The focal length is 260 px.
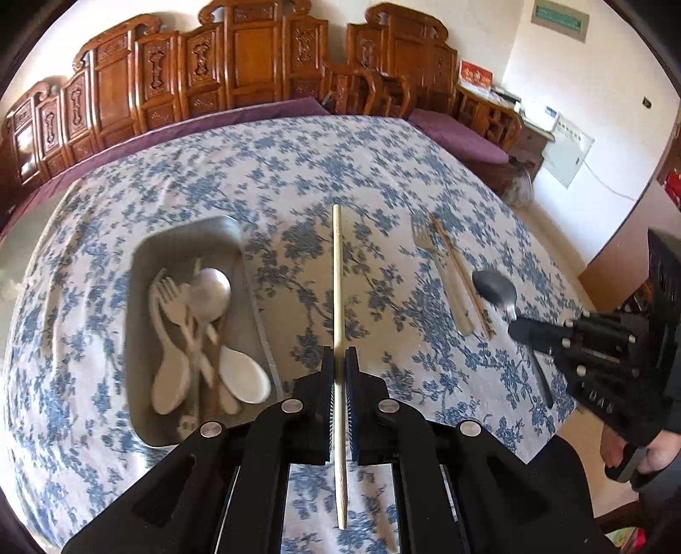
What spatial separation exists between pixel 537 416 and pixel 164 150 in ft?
2.72

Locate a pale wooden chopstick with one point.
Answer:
(337, 277)

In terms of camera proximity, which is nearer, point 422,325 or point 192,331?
point 192,331

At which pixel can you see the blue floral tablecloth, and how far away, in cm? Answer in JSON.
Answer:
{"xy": [298, 179], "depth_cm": 39.2}

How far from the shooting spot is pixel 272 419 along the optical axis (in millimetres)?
74

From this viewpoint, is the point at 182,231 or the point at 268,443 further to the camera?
the point at 182,231

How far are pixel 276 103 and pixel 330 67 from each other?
302 mm

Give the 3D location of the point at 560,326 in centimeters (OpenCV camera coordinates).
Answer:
(16.4, 2.7, 14.3)

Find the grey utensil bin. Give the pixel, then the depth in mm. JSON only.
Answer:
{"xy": [141, 333], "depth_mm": 188}

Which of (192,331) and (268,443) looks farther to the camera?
(192,331)

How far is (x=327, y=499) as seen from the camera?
160 mm

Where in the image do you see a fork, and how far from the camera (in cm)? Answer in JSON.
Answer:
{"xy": [443, 277], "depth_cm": 30.4}

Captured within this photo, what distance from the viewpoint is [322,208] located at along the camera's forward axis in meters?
0.35

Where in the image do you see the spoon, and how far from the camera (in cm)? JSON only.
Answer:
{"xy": [494, 287], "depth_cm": 15.9}

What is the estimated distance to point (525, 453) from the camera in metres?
0.18

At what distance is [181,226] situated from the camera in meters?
0.24

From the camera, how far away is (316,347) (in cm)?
23.8

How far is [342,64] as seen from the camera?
903 millimetres

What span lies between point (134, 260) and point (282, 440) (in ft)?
0.81

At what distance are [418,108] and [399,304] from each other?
1.44m

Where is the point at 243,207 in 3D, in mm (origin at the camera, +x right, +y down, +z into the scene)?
(-137, -116, 339)

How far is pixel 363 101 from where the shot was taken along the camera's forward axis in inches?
29.49
